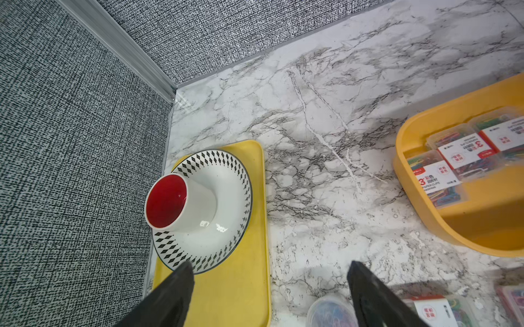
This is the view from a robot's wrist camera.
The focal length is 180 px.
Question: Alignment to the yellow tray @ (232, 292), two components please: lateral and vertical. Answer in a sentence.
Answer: Slide 5.5 cm left and 20.2 cm down.

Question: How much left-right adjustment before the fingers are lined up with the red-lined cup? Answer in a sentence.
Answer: It comes to 16.3 cm left.

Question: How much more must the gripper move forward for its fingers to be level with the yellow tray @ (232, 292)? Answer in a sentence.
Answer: That'd be 10.8 cm.

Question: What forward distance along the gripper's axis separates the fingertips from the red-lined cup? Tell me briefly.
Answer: The red-lined cup: 19.6 cm.

